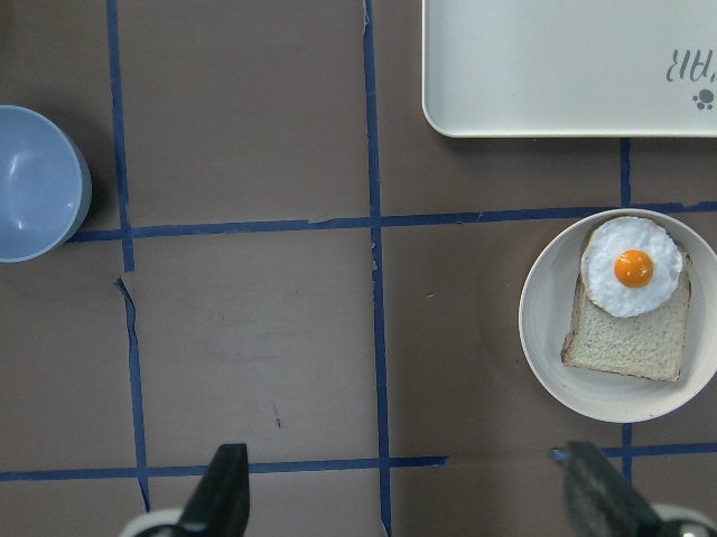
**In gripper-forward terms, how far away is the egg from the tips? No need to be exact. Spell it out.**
Thirty-one centimetres.

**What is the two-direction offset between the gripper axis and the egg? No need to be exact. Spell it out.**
Right twenty-three centimetres, then up three centimetres.

